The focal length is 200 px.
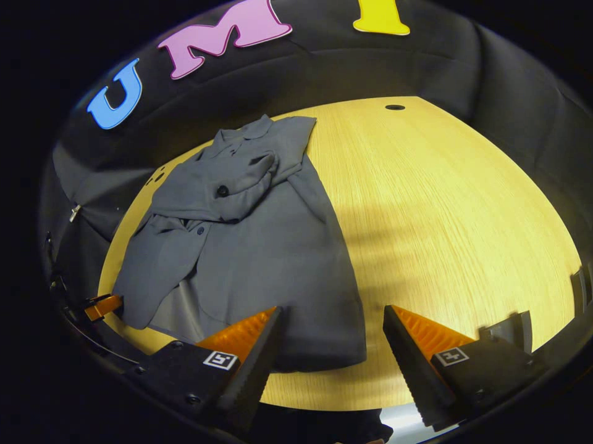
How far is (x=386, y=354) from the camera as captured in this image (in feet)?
0.35

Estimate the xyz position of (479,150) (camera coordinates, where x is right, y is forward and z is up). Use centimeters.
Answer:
(30.2, 20.6, 14.7)

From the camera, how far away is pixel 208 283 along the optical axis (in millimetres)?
210

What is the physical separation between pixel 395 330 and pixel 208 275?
0.21 metres

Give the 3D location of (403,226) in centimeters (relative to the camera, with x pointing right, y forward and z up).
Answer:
(10.7, 17.8, -0.4)

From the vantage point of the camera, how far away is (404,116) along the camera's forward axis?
0.35 metres

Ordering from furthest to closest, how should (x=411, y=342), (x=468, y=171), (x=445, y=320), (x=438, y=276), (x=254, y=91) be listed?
(x=254, y=91) > (x=468, y=171) > (x=438, y=276) > (x=445, y=320) > (x=411, y=342)

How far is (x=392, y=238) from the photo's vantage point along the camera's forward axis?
17.4 centimetres

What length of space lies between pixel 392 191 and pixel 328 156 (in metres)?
0.14

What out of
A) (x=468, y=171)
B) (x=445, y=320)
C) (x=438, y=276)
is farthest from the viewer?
(x=468, y=171)

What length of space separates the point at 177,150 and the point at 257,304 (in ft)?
2.53

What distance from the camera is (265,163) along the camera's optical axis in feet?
0.83

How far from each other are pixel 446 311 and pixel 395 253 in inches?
3.09

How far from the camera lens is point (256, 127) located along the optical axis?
0.52 metres

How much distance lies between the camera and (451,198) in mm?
175

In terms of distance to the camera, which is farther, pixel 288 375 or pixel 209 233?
pixel 209 233

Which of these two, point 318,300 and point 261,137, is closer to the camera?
point 318,300

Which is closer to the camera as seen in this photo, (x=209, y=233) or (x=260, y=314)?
(x=260, y=314)

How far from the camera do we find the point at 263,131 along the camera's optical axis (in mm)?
482

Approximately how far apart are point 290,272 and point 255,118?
60.0 cm

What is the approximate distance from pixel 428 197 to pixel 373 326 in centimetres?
16.9

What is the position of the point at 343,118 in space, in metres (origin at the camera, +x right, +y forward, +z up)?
(0.103, 0.413, 0.291)

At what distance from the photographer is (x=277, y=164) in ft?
0.91
